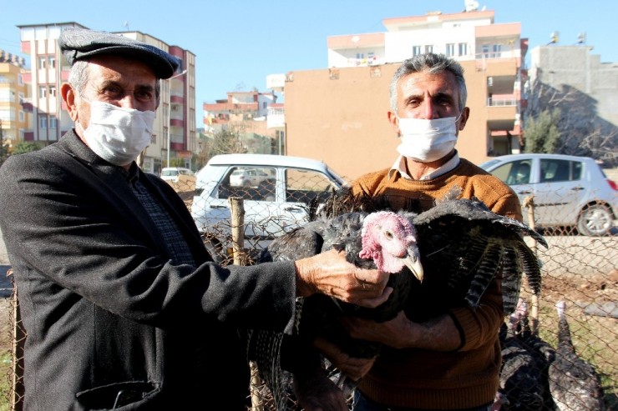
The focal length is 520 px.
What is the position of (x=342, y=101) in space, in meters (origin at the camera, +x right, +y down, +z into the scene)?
(1.87, -5.78, 28.61)

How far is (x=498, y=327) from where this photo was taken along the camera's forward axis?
2115mm

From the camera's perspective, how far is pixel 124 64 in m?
1.82

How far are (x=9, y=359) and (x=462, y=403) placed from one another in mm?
4474

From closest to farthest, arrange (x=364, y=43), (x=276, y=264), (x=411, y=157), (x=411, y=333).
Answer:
(x=276, y=264) → (x=411, y=333) → (x=411, y=157) → (x=364, y=43)

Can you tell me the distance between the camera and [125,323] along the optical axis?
1.57 metres

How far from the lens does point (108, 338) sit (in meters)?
1.56

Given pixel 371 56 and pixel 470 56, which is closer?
pixel 470 56

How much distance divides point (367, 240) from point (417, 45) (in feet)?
149

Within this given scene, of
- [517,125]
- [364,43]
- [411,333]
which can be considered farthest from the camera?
[364,43]

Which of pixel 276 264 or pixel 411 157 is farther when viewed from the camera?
pixel 411 157

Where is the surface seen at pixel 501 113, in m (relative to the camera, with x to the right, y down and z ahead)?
(10.17, -4.85, 27.31)

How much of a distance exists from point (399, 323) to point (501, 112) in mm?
27753

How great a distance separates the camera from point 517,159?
32.1ft

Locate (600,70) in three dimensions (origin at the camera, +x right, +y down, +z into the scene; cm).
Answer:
(2556, -1188, 4541)

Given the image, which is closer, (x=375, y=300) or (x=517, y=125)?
(x=375, y=300)

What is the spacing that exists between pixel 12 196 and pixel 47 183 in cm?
10

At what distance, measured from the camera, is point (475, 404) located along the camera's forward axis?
2062 mm

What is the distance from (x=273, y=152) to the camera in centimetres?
5359

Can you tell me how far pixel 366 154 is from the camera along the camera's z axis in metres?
27.9

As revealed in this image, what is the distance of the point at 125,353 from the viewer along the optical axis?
1.57 metres

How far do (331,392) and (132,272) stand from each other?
1.01m

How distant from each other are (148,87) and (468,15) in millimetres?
53820
